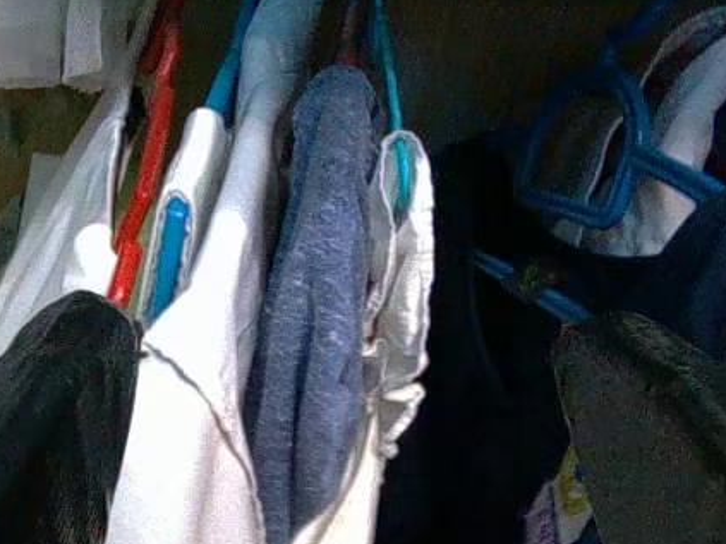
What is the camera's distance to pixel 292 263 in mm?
183

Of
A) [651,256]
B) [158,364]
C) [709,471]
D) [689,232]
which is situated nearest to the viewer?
[709,471]

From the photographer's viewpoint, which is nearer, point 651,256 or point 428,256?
point 428,256

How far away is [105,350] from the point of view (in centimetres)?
8.3

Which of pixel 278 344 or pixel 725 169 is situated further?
pixel 725 169

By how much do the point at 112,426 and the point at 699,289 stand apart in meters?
0.223

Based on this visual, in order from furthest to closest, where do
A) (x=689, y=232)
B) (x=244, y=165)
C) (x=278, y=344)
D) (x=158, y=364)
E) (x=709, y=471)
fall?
1. (x=689, y=232)
2. (x=244, y=165)
3. (x=278, y=344)
4. (x=158, y=364)
5. (x=709, y=471)

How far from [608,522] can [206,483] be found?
0.357 ft

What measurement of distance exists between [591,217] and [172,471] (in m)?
0.237

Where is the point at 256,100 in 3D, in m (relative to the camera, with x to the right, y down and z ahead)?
(-0.040, -0.063, 0.260)

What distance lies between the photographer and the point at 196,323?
171 mm

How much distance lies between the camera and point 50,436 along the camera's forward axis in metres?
0.065

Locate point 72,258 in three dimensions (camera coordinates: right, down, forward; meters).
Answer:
(-0.093, -0.004, 0.216)

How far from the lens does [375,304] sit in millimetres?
232

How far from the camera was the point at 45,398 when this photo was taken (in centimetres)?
6.7

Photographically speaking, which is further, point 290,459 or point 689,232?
point 689,232

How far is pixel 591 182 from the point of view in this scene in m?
0.342

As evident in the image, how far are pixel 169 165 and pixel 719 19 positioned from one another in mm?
251

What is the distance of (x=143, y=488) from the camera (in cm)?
16.3

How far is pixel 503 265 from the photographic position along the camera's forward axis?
38.1 cm

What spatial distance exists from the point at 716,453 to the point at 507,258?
0.319 metres

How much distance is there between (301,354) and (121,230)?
7.0 cm

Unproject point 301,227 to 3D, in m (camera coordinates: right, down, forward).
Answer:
(-0.017, -0.012, 0.185)
